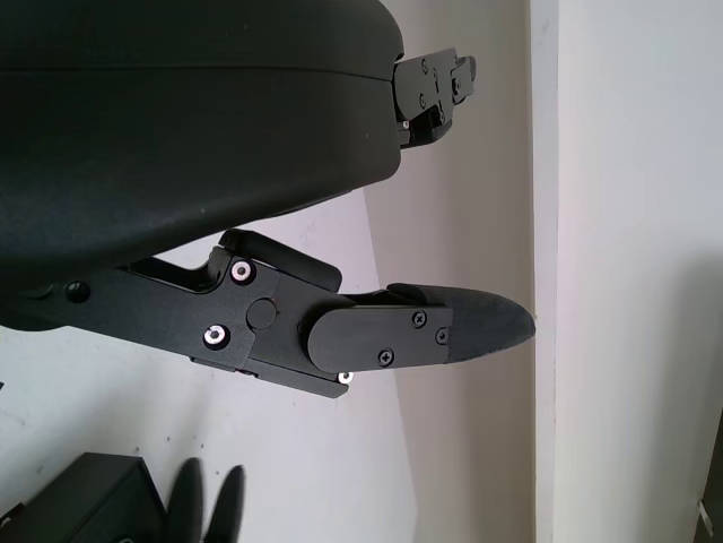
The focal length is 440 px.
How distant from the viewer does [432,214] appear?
549mm

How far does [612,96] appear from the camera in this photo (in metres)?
0.431

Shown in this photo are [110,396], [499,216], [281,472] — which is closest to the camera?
[110,396]

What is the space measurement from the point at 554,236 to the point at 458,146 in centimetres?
14.6

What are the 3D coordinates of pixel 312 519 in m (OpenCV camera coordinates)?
(-0.048, 0.253, 0.442)

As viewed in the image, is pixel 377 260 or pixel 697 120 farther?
pixel 377 260

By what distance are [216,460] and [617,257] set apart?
45.1cm

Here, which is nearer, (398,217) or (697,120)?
(697,120)

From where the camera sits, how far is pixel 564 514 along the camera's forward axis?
0.658 metres

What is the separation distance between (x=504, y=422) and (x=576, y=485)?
0.438 feet

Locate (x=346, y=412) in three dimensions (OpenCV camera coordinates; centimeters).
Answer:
(-1.7, 17.5, 53.6)

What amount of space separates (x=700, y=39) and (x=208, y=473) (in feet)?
1.784

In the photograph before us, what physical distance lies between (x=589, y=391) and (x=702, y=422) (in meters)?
0.128

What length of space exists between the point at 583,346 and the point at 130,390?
19.75 inches

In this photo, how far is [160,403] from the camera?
0.868 feet

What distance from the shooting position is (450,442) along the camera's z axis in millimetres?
698

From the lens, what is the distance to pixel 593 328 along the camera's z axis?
0.530m

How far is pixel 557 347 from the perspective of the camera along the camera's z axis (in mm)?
523

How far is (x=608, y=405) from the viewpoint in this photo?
564 millimetres

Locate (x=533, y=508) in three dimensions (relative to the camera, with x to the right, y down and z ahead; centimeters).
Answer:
(25.7, 35.6, 65.0)

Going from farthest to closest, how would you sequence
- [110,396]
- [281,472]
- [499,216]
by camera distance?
[499,216]
[281,472]
[110,396]

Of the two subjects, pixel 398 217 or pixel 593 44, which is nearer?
pixel 593 44

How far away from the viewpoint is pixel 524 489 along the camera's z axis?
0.680 meters
